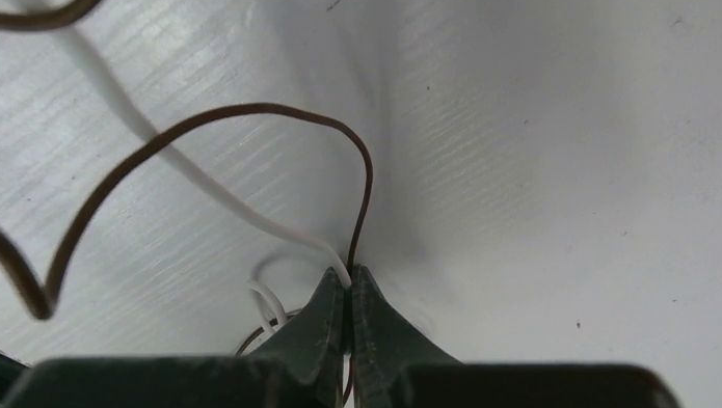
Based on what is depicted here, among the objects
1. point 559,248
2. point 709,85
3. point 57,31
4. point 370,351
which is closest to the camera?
point 370,351

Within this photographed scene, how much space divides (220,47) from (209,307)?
0.091 metres

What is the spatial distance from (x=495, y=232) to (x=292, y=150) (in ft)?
0.235

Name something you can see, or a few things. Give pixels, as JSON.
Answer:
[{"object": "white cable", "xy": [223, 193]}, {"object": "brown cable", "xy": [255, 107]}]

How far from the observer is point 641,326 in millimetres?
186

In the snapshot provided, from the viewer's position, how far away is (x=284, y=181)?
0.127 meters

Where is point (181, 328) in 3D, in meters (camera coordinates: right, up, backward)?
(-0.066, -0.046, -0.159)

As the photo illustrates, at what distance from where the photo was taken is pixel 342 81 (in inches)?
4.41

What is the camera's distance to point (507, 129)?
0.410 feet

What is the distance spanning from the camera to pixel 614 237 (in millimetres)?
154

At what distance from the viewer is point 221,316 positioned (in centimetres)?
15.7

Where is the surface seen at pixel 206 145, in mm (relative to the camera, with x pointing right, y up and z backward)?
(-42, 16, -118)

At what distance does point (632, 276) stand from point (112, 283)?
0.185 metres

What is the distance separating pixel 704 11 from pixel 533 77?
43 mm

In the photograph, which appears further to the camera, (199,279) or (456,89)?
(199,279)

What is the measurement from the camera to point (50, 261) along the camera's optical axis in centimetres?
13.5

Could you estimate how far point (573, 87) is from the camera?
0.120 meters

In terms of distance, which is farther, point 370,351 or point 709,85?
point 709,85
